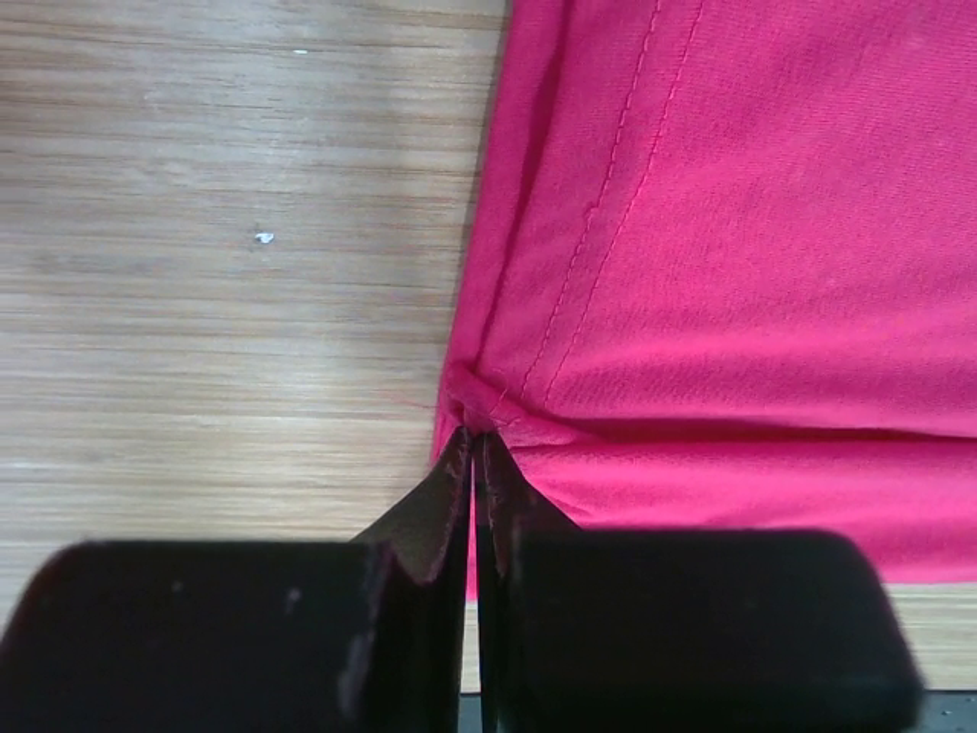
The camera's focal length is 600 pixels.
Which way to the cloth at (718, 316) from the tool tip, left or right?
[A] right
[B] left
A
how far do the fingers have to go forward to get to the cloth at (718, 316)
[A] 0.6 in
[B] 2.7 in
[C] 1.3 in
A
